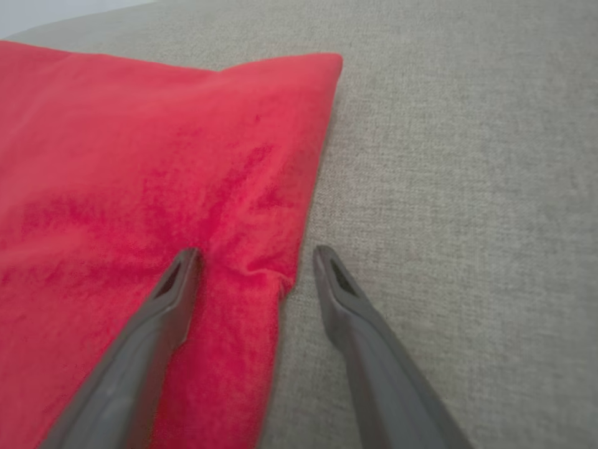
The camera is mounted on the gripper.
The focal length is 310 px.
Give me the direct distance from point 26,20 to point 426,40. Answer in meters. 0.796
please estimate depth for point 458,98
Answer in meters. 0.138
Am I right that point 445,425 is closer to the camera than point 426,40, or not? yes
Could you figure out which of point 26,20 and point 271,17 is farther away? point 26,20
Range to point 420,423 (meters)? 0.057
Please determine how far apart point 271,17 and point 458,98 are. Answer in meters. 0.125
